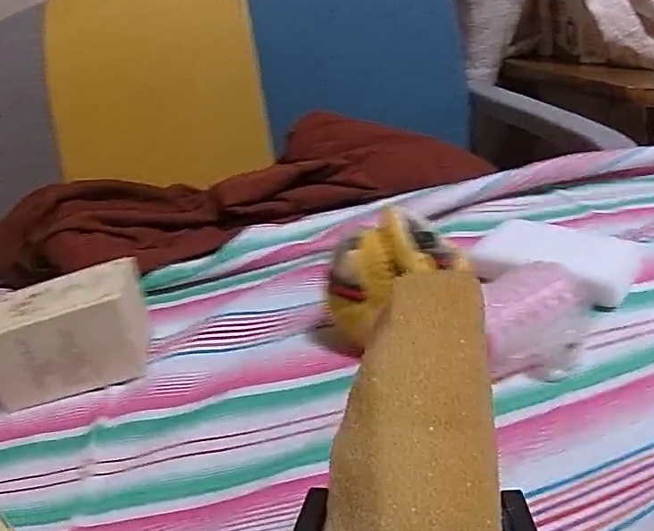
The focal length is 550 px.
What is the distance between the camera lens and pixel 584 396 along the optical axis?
0.22 meters

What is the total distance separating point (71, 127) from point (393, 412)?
98.6 centimetres

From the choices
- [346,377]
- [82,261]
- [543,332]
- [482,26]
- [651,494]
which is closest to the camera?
[651,494]

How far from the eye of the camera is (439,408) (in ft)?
0.29

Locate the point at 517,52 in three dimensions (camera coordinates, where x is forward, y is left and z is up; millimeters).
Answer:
(1188, -427, 520)

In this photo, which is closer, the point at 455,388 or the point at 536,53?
the point at 455,388

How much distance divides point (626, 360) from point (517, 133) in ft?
3.23

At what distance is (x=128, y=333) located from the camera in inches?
10.93

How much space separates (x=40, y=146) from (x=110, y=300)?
0.80 m

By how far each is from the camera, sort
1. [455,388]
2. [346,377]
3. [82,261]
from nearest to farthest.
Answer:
1. [455,388]
2. [346,377]
3. [82,261]

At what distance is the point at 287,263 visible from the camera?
15.10 inches

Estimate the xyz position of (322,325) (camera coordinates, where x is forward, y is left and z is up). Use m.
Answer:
(0.311, 0.002, -0.034)

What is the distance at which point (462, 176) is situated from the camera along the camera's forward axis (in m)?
0.65

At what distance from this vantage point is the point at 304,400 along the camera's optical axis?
10.03 inches

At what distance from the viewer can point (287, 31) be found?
920 mm

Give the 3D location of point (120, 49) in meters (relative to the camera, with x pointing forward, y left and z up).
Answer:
(0.891, 0.375, 0.393)

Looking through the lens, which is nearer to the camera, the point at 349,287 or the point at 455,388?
the point at 455,388

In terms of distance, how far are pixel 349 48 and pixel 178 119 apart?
32.0 cm

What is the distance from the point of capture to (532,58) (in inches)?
46.35

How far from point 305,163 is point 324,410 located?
0.25m

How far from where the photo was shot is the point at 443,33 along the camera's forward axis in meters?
0.96

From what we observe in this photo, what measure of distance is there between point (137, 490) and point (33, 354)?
0.354ft

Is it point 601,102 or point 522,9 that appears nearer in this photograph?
point 601,102
